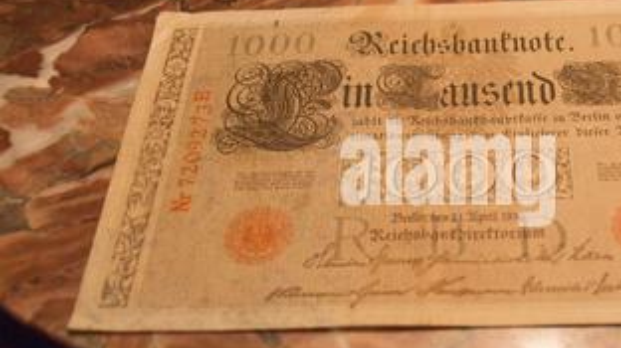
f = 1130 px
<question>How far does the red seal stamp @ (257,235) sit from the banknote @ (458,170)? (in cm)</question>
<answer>5.6 centimeters or so.</answer>
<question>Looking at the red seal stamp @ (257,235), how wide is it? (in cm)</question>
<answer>My estimate is 1.8 centimeters.</answer>
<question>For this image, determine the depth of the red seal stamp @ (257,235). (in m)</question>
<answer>It's about 0.294 meters away.</answer>
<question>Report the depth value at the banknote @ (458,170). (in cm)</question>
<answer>30.4 centimeters.</answer>
